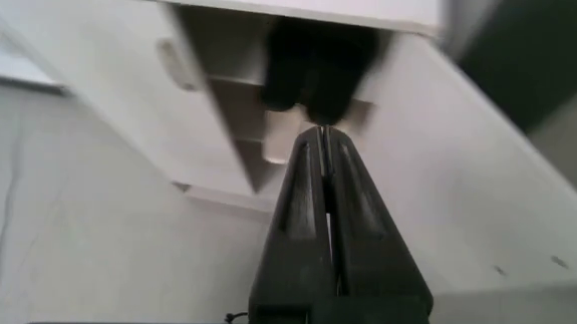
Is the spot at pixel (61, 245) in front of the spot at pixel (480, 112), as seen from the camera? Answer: No
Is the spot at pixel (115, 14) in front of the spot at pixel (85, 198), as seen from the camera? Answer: Yes
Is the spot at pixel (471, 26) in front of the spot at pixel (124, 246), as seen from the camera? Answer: Yes
